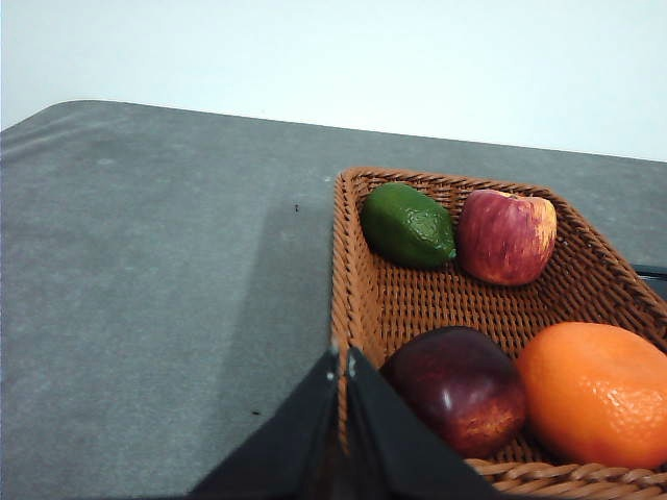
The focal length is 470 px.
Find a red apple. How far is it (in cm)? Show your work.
Location: (505, 233)
Opposite edges: (498, 284), (512, 194)
Apparent span = √((512 - 498)² + (284 - 194)²) = 91 px
Real span ≈ 6.6 cm
Depth = focal length × real span / apparent span = 470 × 6.6 / 91 = 34.1 cm
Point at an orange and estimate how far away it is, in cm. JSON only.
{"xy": [594, 377], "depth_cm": 21.3}
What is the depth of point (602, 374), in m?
0.21
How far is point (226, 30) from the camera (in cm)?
64.6
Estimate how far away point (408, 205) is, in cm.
35.8
